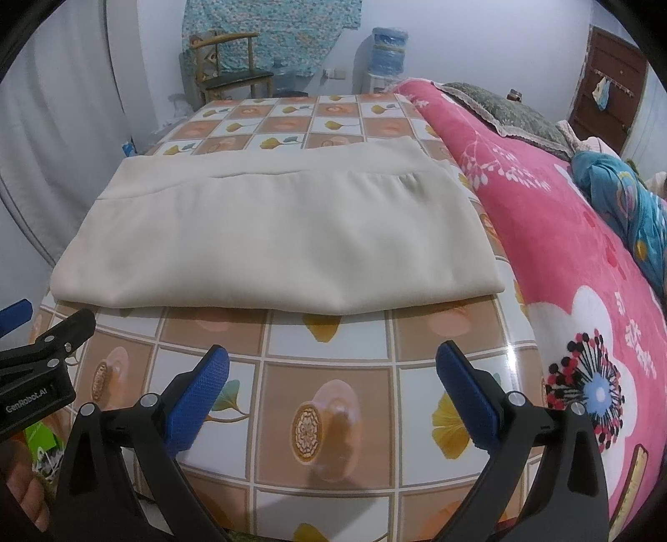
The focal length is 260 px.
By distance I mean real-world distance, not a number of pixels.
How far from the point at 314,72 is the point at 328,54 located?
0.190 meters

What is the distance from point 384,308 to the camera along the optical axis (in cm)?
19.9

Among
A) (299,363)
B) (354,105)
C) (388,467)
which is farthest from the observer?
(354,105)

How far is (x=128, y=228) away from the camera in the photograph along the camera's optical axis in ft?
0.741

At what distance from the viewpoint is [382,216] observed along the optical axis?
0.232 metres

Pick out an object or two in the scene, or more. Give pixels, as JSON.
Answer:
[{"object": "pink blanket", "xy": [563, 250]}]

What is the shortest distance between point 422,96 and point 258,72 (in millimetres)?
1209

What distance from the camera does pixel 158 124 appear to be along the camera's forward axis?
48.97 inches

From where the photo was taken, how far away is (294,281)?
0.633 ft

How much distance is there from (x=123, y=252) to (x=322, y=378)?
24.0 centimetres

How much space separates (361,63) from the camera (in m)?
1.466

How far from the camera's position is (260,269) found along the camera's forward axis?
7.51 inches

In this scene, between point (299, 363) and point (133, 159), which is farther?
point (133, 159)

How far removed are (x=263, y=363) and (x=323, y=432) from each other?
0.068 m

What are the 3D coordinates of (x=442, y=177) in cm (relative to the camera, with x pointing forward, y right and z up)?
(25.9, 12.9, 11.2)

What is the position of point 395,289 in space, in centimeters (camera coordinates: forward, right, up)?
(19.6, 5.1, -1.1)

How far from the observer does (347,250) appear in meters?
0.210

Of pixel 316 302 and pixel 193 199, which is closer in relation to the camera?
pixel 316 302
